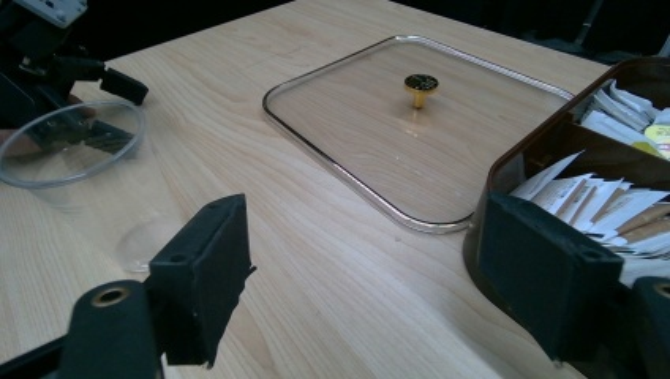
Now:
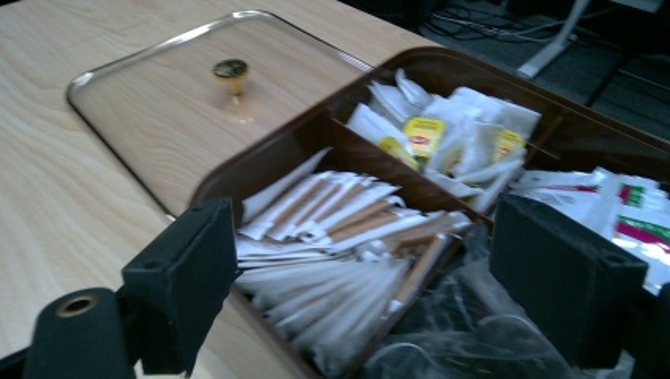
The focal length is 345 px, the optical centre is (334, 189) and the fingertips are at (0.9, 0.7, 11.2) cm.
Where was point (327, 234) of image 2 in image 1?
[618, 234]
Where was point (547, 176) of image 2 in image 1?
out of view
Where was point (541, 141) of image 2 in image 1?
out of view
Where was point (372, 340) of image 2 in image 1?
out of view
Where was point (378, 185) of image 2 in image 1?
[633, 191]
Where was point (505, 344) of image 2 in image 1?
out of view
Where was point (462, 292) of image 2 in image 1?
out of view
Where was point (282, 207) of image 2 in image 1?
[554, 206]
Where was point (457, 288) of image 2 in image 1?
out of view
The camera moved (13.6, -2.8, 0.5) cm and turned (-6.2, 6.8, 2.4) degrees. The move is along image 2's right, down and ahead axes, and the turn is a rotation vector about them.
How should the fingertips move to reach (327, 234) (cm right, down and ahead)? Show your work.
Match in image 1: (618, 234)
Lens distortion: small
Without the rotation = (618, 234) rotated by (6.2, -6.8, -2.4) degrees = (554, 184)
Parallax in x = 554 - 327 = 227 px
Pixels from centre = 554 - 334 = 220 px
Depth = (focal length * move right - pixels from centre * move ahead) / parallax = (345 * 13.6 - 220 * 0.5) / 227 = (4692 - 110) / 227 = 4582 / 227 = 20.2 cm
Right of the camera = (x - centre x) * depth / focal length = (327 - 334) * 20.2 / 345 = -0.4 cm
Down from the camera = (y - centre y) * depth / focal length = (234 - 189) * 20.2 / 345 = 2.6 cm
Offset = (right, down, depth) - fingertips = (-0.4, 2.6, 20.2) - (0.9, 0.7, 11.2) = (-1.3, 1.9, 9.0) cm
Would the fingertips close on that exact spot? no
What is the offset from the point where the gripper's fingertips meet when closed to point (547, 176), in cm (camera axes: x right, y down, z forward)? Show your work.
Match in image 1: out of view, so can't triangulate
Estimated depth: about 25.6 cm
Right of the camera: about 16.0 cm
Down from the camera: about -1.0 cm
Offset = (right, down, depth) - fingertips = (16.0, -1.0, 25.6) - (0.9, 0.7, 11.2) = (15.1, -1.7, 14.4) cm
Would the fingertips close on that exact spot? no
